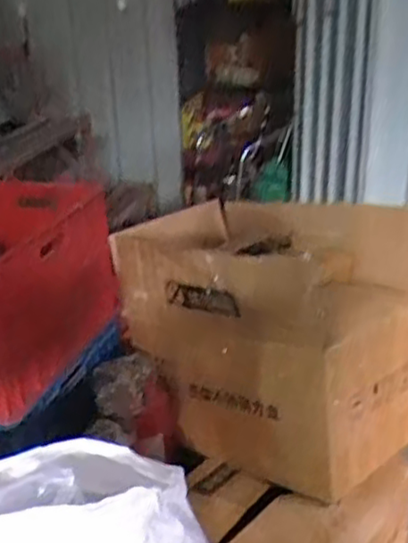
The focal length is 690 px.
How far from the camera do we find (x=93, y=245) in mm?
1572

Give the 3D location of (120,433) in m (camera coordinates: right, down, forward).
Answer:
(-0.179, 0.351, 1.463)

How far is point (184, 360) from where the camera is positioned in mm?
1609

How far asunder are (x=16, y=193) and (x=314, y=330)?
80.7 cm

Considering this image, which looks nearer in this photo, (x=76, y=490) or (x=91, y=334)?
(x=76, y=490)

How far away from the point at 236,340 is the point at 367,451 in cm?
38.4

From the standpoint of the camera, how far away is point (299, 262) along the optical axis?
4.569ft

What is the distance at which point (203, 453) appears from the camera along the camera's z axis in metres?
1.69

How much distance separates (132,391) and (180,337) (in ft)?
0.59

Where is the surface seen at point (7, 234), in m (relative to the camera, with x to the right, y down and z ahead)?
(-0.502, -0.095, 1.765)

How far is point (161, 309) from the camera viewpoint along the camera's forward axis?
1.58 m

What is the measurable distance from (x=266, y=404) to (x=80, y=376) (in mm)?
414

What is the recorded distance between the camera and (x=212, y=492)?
1573mm

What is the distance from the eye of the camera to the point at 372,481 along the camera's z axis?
1580 millimetres

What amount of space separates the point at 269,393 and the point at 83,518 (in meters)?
0.58

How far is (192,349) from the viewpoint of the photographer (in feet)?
5.23

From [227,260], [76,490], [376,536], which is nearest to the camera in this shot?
[76,490]

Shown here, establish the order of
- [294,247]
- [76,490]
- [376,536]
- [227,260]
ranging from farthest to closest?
1. [294,247]
2. [376,536]
3. [227,260]
4. [76,490]

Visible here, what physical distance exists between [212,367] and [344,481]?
15.41 inches

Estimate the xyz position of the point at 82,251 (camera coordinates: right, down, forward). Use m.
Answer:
(-0.274, -0.043, 1.567)

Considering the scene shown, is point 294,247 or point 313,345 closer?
point 313,345

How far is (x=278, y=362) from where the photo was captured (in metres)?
1.44
